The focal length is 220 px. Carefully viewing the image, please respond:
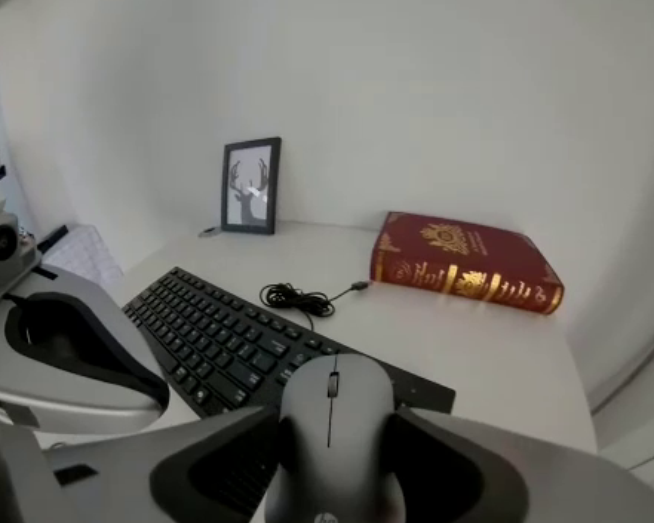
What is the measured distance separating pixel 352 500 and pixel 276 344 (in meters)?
0.15

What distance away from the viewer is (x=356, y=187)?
0.44 metres

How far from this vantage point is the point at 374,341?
0.723ft

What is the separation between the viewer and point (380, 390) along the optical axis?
0.09 meters

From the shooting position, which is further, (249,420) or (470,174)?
(470,174)

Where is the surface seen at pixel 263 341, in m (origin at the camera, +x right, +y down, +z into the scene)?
(-0.063, 0.076, 0.203)

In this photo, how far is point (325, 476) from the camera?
6.5 cm

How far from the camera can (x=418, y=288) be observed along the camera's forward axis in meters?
0.28

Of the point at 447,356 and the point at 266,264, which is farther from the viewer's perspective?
the point at 266,264

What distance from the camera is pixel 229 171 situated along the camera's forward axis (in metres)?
0.50

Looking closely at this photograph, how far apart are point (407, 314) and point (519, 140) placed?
0.34m

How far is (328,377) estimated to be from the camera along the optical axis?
0.10 meters

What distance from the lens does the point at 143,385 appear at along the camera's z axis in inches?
2.91

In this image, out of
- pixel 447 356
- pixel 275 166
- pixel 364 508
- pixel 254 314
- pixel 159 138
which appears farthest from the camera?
pixel 159 138

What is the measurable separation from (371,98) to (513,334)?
415mm

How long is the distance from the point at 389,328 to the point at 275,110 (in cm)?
45.8

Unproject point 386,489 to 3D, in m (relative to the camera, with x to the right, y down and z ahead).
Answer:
(0.025, 0.097, 0.064)
